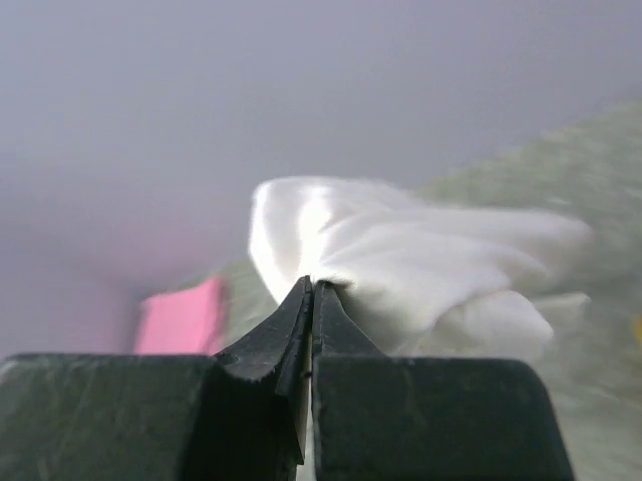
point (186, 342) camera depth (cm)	84.7
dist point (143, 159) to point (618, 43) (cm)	74.4
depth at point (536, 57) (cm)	55.7
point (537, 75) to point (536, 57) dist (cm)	3.2
